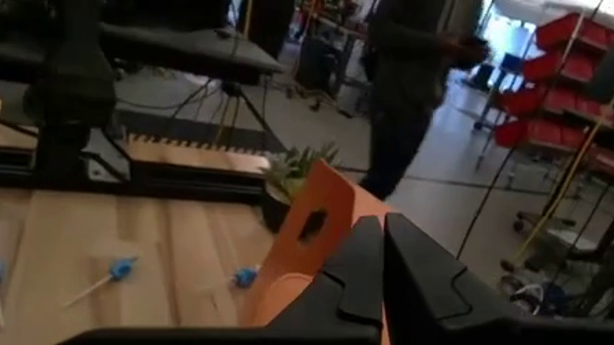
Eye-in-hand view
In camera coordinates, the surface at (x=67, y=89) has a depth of 51.3 centimetres.
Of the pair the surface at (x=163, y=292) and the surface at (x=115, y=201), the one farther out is the surface at (x=115, y=201).
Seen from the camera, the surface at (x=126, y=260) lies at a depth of 47.3 centimetres.
